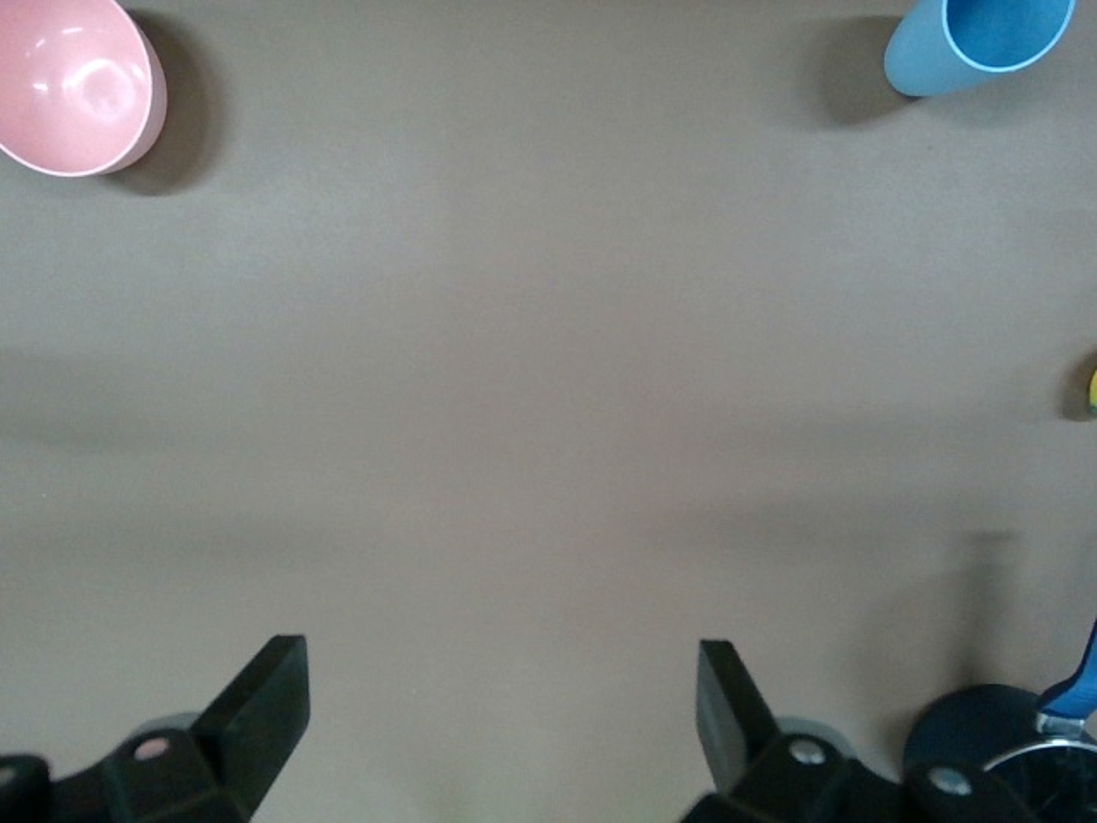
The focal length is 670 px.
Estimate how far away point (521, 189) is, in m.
0.52
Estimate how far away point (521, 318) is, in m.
0.54
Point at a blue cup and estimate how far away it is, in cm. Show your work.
Pixel: (923, 60)
Edges: (887, 48), (1049, 48)
Size in pixels = 1049 - 887 = 162 px
Physical size: about 10.1 cm
Distance = focal length * physical size / size in pixels = 670 * 10.1 / 162 = 41.8 cm
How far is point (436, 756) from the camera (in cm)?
63.0
